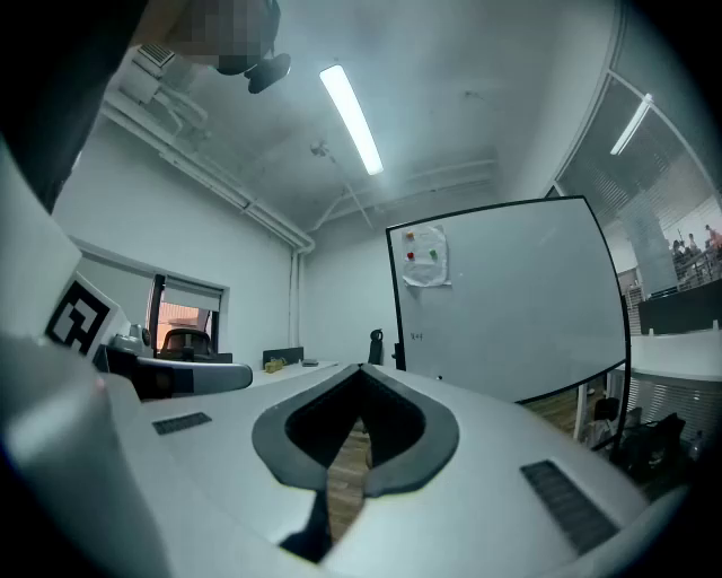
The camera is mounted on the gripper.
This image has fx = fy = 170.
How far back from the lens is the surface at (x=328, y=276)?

~301.9 cm.

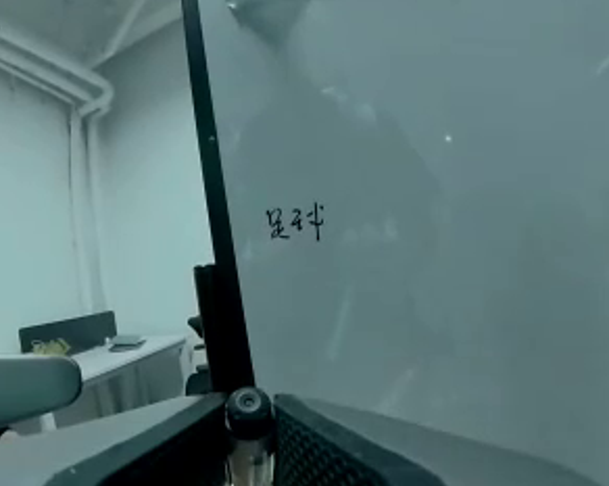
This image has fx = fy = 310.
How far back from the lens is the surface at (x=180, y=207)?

~225.0 cm.

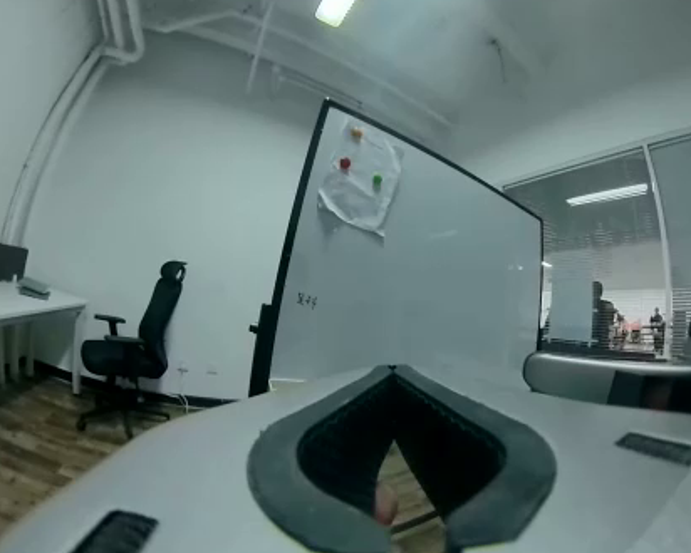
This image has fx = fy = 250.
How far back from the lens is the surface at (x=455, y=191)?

~77.1 cm.

